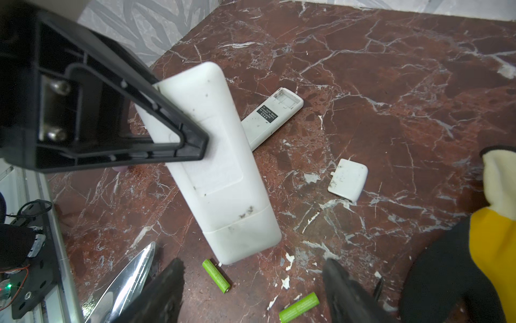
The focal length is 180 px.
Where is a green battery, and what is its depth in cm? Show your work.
Location: (214, 273)
Edge pixels: (204, 261), (227, 290)
Span in the image = sqrt((227 - 204)**2 + (290 - 261)**2) = 37 px
Physical span ~ 4.3 cm
Depth = focal length * physical span / span in the image = 180 * 4.3 / 37 = 20.9 cm
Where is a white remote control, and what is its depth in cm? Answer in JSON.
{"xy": [280, 106], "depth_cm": 30.1}
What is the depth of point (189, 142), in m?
0.10
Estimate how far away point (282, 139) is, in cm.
29.3
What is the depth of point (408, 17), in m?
0.34
